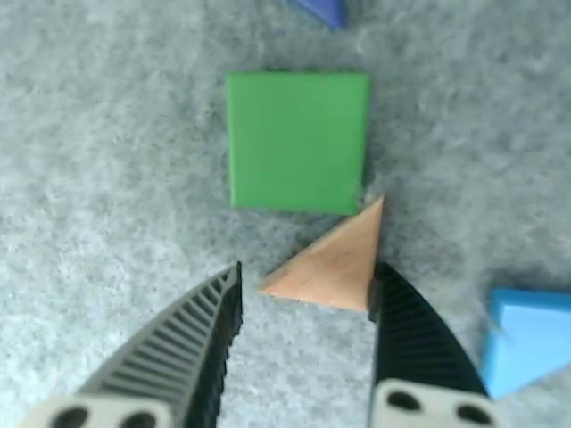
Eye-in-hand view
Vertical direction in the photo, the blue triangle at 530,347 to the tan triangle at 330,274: up.
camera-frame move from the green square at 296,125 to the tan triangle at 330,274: 1.0 centimetres to the right, 3.9 centimetres down and 1.2 centimetres forward
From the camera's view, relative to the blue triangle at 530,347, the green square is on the left.
